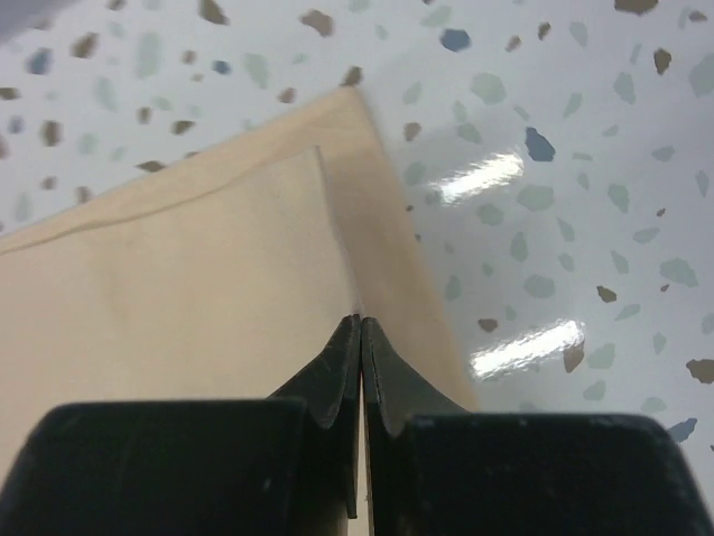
<question>what is distance of the point at (692,270) to the camera
(Unit: cm)</question>
<answer>23.8 cm.</answer>
<question>How far off is the point at (59,201) from whoever took this picture? (Unit: cm)</question>
<answer>28.0 cm.</answer>
<question>Depth check: which is nearer the camera, the point at (320,379) or the point at (265,24)?</question>
<answer>The point at (320,379).</answer>
<question>What's the z-distance of the point at (422,237) from the camera? (Unit: cm)</question>
<answer>25.4 cm.</answer>
<question>The point at (260,153) is how far from the camera? (Unit: cm)</question>
<answer>26.0 cm.</answer>
<question>Distance of the point at (165,225) from the lens? (Unit: cm)</question>
<answer>26.9 cm.</answer>
<question>Estimate the distance that separates the point at (59,201) and the point at (265,24). (Unit: cm)</question>
<answer>16.9 cm.</answer>
